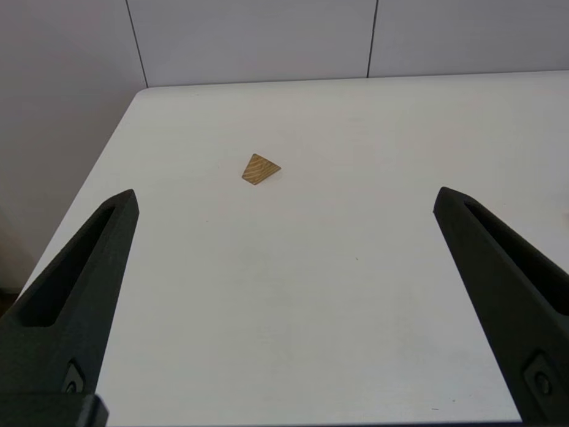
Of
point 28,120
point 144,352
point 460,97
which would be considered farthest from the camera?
point 28,120

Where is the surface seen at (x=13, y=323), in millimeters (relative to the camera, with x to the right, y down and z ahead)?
(-48, 19, 66)

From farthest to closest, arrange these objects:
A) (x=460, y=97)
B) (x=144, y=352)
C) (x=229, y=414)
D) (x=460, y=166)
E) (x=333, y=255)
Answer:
1. (x=460, y=97)
2. (x=460, y=166)
3. (x=333, y=255)
4. (x=144, y=352)
5. (x=229, y=414)

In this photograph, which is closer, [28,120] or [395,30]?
[395,30]

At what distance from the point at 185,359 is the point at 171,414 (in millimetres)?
43

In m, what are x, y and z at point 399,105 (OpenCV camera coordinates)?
(0.182, -0.172, 0.639)

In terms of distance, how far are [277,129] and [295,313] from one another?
12.67 inches

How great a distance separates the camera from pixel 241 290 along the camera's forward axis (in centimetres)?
36.1

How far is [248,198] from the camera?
46.2 centimetres

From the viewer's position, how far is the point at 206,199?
46.2 centimetres

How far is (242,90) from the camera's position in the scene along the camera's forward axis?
688 mm

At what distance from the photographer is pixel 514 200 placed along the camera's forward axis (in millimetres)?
458

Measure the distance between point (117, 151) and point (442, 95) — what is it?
0.519 m

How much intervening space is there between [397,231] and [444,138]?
213mm

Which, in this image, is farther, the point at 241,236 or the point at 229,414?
the point at 241,236

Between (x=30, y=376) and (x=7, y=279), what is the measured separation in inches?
52.85

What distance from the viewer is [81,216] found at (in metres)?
0.437

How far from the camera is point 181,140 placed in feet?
1.849

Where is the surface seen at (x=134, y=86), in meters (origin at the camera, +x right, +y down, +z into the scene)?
(-0.273, -0.232, 0.705)

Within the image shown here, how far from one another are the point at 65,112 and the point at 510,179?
745 mm

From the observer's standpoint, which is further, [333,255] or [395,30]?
[395,30]

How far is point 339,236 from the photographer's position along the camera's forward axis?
1.362 feet

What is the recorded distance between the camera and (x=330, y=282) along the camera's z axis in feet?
1.212
